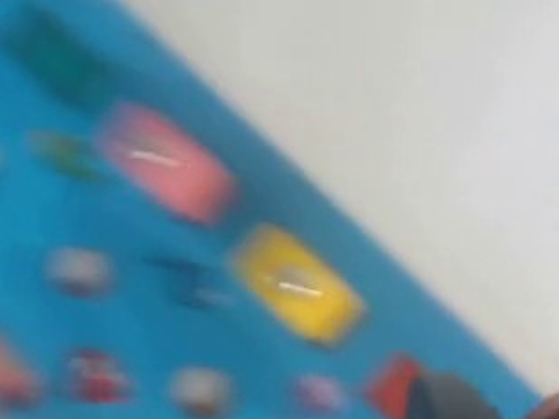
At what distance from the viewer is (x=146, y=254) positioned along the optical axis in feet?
0.86

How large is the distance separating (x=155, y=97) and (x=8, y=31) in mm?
42

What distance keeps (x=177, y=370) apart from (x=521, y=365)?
7.9cm

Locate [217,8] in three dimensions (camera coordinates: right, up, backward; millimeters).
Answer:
(-15, 49, -269)

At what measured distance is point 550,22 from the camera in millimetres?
262

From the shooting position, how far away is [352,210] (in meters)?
0.26

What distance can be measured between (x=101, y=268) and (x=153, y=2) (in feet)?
0.22

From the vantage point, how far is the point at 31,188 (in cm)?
26.8

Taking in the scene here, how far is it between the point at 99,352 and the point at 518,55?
12.0 cm

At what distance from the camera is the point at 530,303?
25.7 cm

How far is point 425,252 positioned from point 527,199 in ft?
0.08

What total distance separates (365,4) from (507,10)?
1.27 inches

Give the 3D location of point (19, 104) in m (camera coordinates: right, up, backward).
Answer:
(-0.065, 0.026, -0.270)

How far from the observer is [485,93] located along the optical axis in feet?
0.86

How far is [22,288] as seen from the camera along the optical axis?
265mm

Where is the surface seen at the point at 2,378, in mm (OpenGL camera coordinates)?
(-68, -41, -264)

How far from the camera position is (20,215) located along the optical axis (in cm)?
26.7

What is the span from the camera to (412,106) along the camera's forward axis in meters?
0.26
